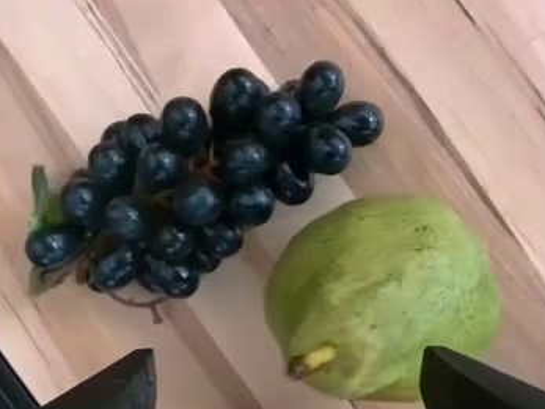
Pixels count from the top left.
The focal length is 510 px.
Operator: If the dark grapes at (200,162) were packed so it is in the same image column as the pear at (384,291), would that mean pushing it right?
Robot: yes
Operator: For an arm entering from the right edge of the camera's view, which of the dark grapes at (200,162) or the pear at (384,291) is first in line?
Robot: the pear
